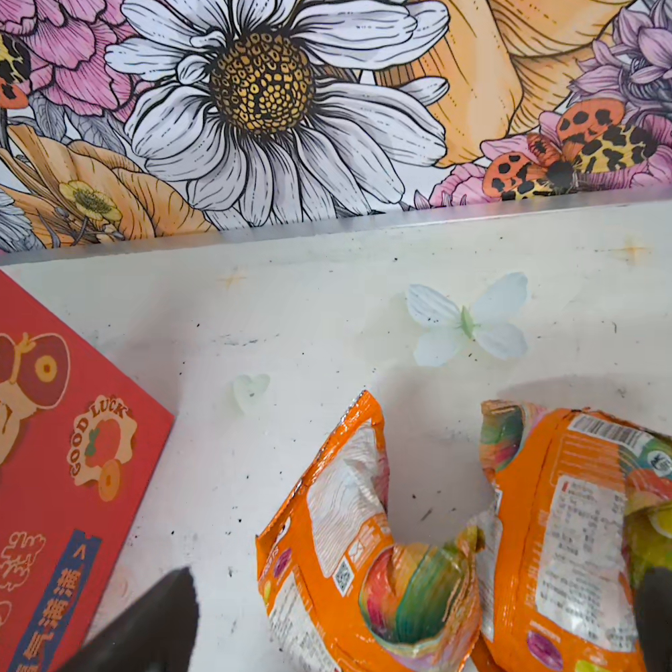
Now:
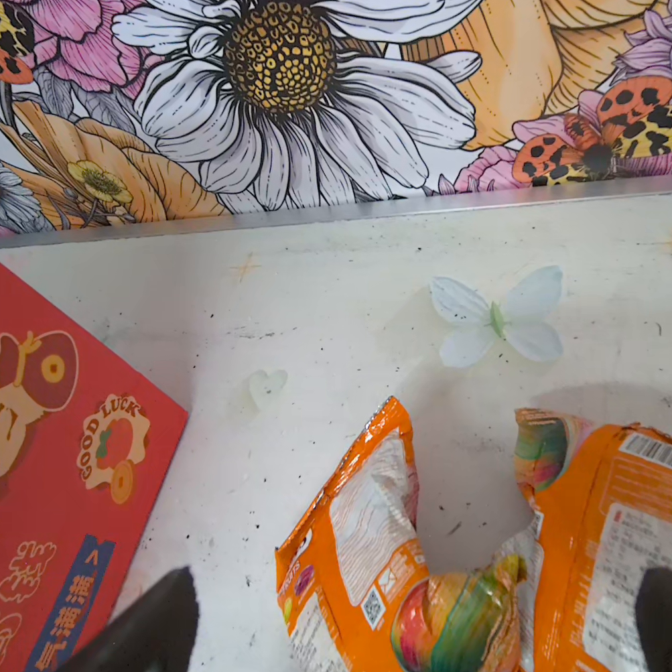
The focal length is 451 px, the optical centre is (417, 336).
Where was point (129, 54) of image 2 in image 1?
[121, 81]
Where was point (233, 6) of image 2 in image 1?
[218, 37]
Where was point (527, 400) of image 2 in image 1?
[493, 394]
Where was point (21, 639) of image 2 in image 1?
[11, 627]
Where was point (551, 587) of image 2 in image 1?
[509, 557]
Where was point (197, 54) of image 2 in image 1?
[185, 80]
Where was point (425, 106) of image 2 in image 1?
[398, 127]
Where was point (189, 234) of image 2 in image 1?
[177, 250]
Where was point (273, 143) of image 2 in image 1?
[257, 162]
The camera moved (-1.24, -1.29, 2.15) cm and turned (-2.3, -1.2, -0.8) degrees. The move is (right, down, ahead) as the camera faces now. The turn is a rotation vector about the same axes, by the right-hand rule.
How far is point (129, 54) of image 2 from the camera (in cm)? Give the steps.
In image 1: (121, 81)
Lens distortion: small, but non-square pixels can throw off triangulation
Depth ≈ 38.1 cm
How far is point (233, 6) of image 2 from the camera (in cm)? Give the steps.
In image 1: (218, 37)
Lens distortion: small, but non-square pixels can throw off triangulation
Depth ≈ 33.7 cm
